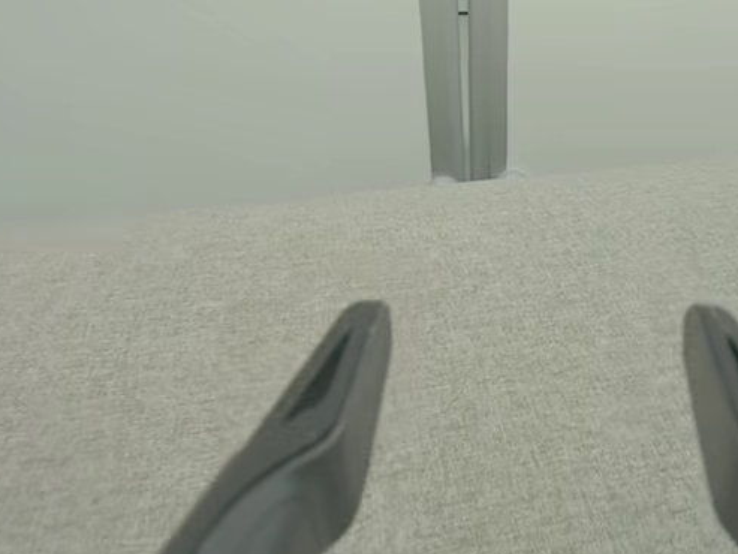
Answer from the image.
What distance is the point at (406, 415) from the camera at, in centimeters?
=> It's 24.2cm away.
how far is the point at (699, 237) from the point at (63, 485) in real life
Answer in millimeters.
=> Approximately 273mm.
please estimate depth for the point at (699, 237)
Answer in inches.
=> Close to 12.7in.
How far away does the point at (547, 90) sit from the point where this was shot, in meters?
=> Approximately 0.691m.
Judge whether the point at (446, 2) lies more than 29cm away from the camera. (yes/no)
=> Yes.
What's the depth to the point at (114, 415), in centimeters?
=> Roughly 26.3cm.
